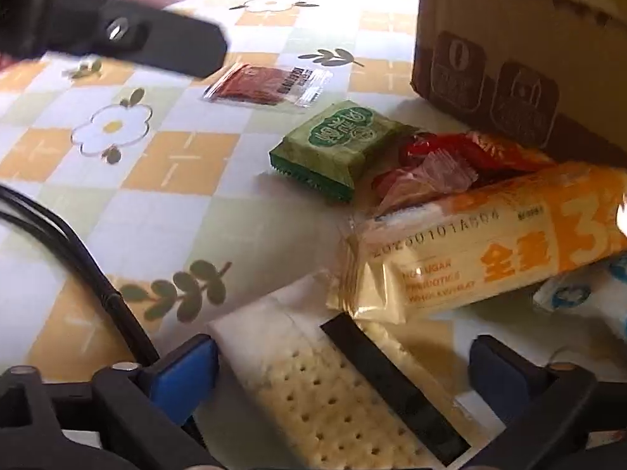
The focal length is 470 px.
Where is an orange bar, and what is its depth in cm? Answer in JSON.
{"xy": [505, 245], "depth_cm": 14.7}
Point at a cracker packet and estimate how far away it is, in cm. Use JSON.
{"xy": [321, 397], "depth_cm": 12.2}
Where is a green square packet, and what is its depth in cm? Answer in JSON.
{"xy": [340, 140], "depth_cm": 22.3}
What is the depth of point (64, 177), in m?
0.235
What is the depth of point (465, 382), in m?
0.150
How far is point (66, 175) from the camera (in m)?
0.236
